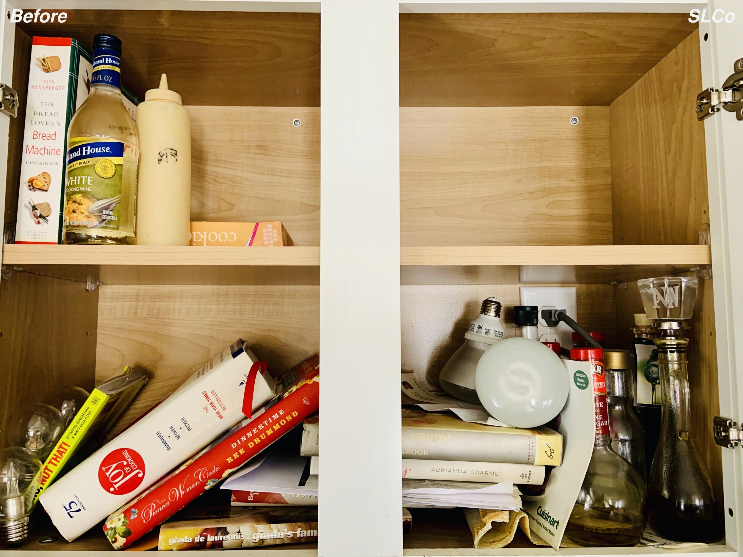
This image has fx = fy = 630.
Operator: How far apart are the glass decanter located at [675, 442] and the cookbook with red spine located at [212, 465] in real space, point to point?
(A) 470 millimeters
(B) 739 millimeters
(C) 1163 millimeters
(D) 299 millimeters
Robot: (A)
Operator: Need to know how long the glass decanter located at [675, 442] is before moving on.
(A) 108 millimeters
(B) 268 millimeters
(C) 69 millimeters
(D) 170 millimeters
Robot: (B)
Operator: What is the longest measurement of the cookbook with red spine?
(A) 263 millimeters
(B) 420 millimeters
Robot: (A)
Operator: Roughly how long would you say the loose white paper located at [574, 459] is?
(A) 186 millimeters
(B) 352 millimeters
Robot: (A)
Operator: How far is the loose white paper located at [574, 459] from where the picture was taken?
(A) 628 millimeters
(B) 338 millimeters
(C) 1167 millimeters
(D) 182 millimeters
Robot: (A)
